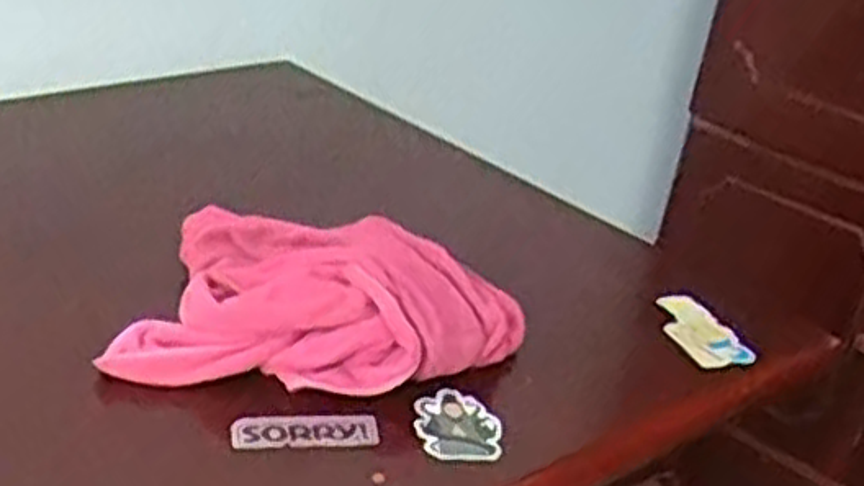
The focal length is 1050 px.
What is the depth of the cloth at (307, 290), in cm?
58.5
